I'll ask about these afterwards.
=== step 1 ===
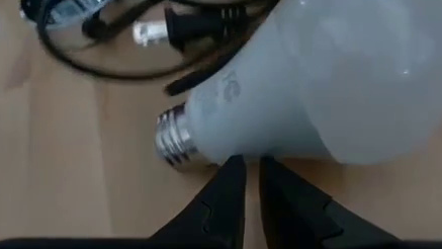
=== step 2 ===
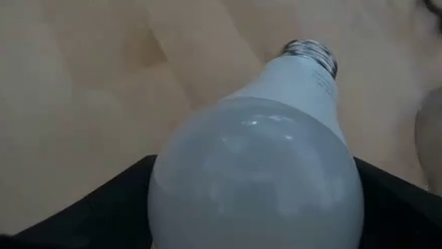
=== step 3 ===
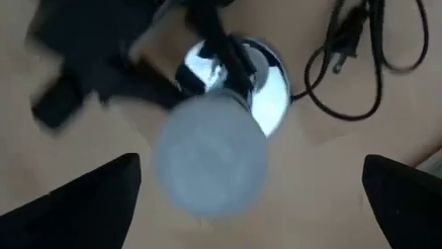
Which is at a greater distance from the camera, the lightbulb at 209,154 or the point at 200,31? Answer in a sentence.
In terms of distance to the camera, between the lightbulb at 209,154 and the point at 200,31 the larger belongs to the point at 200,31.

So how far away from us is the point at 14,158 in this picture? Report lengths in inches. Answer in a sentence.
The distance between the lens and the point at 14,158 is 13.1 inches.

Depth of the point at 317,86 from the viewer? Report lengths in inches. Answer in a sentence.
The scene depth at the point at 317,86 is 10.9 inches.

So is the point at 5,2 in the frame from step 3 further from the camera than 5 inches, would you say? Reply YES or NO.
YES

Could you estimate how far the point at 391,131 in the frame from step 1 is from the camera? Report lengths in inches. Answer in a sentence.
From the lens, the point at 391,131 in the frame from step 1 is about 3.4 inches away.

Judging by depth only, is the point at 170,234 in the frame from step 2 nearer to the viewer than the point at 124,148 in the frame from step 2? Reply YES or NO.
YES

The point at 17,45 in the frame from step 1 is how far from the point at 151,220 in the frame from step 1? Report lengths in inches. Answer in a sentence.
Between the point at 151,220 in the frame from step 1 and the point at 17,45 in the frame from step 1, the distance is 6.9 inches.

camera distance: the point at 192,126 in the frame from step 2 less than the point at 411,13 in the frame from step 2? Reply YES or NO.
YES

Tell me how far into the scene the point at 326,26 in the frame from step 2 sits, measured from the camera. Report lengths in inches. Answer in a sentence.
From where the picture was taken, the point at 326,26 in the frame from step 2 is about 7.3 inches away.

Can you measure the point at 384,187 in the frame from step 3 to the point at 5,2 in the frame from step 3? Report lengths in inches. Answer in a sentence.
Taking depth into account, the point at 384,187 in the frame from step 3 and the point at 5,2 in the frame from step 3 are 12.7 inches apart.

